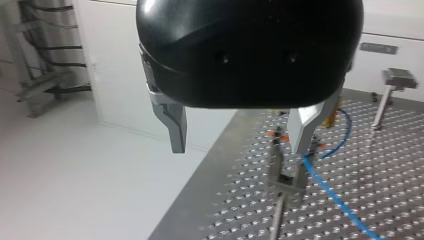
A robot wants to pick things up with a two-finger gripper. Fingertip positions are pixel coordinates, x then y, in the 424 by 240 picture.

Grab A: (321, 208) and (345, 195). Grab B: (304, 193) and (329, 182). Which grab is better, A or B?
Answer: A

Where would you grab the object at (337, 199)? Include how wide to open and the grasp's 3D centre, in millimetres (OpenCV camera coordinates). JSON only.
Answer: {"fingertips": [[326, 207], [344, 199]], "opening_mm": 30, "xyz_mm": [153, 94, 388]}

